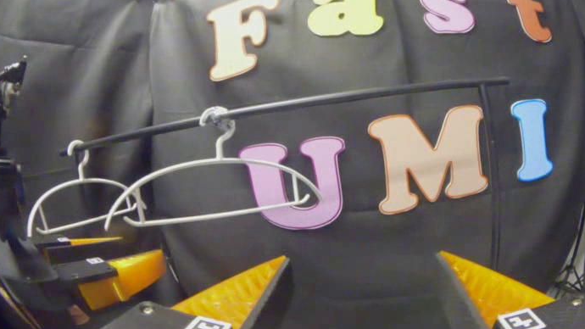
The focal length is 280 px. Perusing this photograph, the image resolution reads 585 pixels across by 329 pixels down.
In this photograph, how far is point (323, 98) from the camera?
1.361 feet

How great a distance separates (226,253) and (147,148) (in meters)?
0.435

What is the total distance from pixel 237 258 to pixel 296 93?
595mm

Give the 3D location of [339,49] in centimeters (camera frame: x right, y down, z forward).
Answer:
(12.9, -39.7, 75.7)

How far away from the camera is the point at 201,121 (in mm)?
419

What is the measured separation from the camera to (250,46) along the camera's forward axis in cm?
80.3

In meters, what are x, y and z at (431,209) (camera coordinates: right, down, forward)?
(0.403, 0.157, 0.718)

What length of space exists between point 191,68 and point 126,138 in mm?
455

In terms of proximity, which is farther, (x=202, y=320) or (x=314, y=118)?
(x=314, y=118)

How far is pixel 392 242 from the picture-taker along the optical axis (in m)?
0.744

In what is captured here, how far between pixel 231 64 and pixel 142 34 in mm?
414

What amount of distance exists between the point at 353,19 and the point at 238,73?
422 mm

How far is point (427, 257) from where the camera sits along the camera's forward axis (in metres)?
0.724

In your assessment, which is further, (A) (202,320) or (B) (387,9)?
(B) (387,9)

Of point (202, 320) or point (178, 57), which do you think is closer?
point (202, 320)

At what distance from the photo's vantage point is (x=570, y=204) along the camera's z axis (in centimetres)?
60.2

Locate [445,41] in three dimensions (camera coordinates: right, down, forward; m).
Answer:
(0.475, -0.454, 0.696)

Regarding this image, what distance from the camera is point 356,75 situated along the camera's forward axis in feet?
2.452

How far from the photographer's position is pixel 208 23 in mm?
811

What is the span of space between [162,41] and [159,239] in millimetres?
756

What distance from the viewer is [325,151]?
76.7 centimetres
